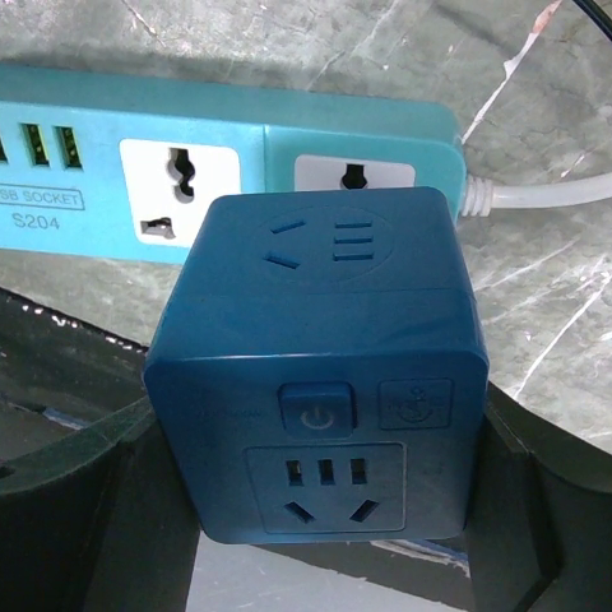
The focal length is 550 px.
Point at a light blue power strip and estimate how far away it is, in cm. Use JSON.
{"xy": [47, 145], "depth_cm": 15.5}
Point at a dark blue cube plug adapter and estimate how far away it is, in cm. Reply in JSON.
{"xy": [318, 366], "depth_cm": 9.2}
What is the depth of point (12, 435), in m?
0.276
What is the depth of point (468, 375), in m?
0.094
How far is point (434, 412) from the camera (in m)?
0.098
